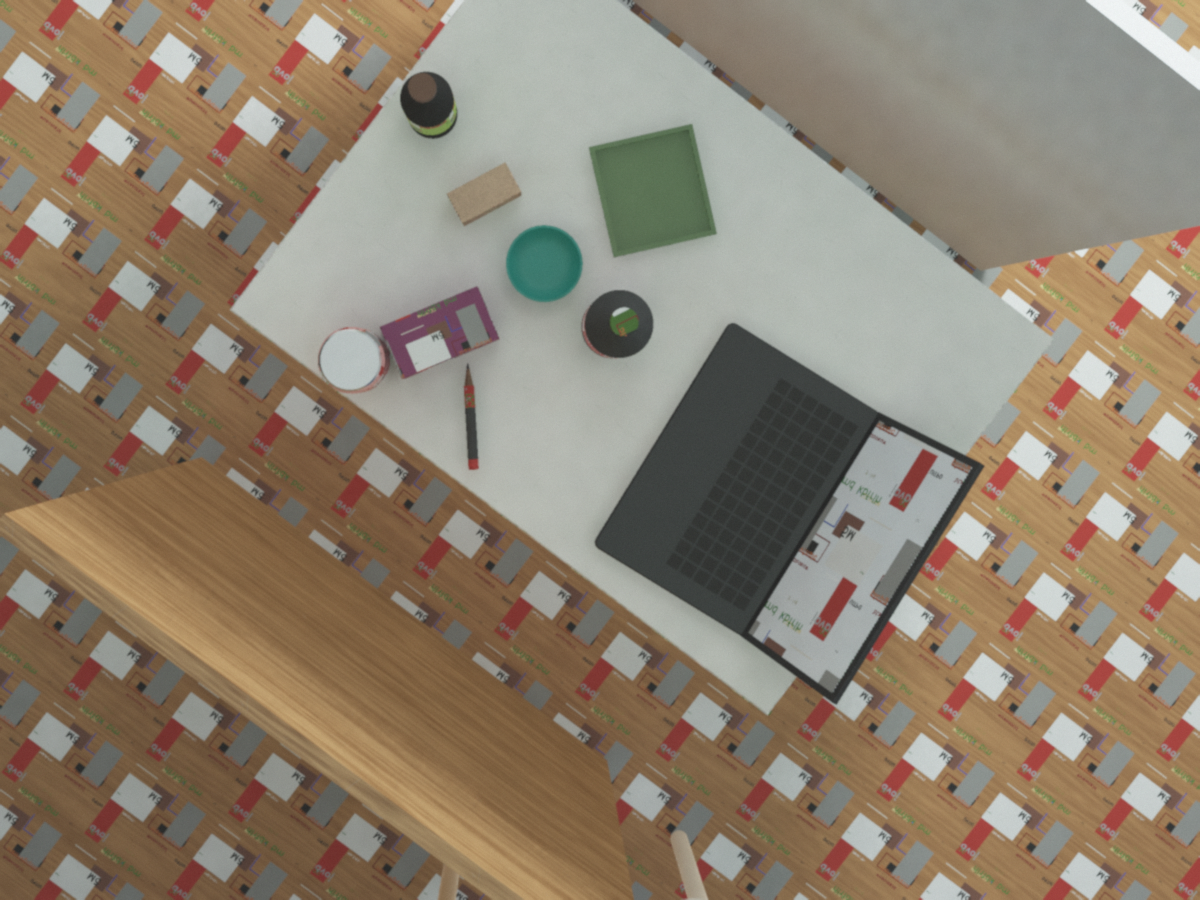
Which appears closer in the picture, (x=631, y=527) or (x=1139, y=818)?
(x=631, y=527)

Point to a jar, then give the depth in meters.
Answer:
(353, 360), 2.273 meters

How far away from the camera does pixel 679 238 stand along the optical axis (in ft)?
7.803

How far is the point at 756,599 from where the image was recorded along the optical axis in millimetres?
2399

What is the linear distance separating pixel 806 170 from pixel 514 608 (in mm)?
1136

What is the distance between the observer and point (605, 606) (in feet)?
10.757

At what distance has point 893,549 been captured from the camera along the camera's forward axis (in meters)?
2.275

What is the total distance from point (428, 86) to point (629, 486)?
54.8 cm

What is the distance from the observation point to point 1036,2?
6.266 feet

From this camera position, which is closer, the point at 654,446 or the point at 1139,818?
the point at 654,446

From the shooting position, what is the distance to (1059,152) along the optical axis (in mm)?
2323

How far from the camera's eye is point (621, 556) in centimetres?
239.1

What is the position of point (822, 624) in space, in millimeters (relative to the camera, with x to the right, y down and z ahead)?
(259, 203, 2306)

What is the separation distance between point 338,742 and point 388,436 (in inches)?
46.47

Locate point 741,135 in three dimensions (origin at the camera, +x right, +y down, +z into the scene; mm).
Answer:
(170, -379, 2386)

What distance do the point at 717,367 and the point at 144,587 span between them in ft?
2.367

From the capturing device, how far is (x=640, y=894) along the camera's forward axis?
3302 millimetres

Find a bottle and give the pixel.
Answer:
(429, 104)

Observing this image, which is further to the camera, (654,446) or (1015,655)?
(1015,655)
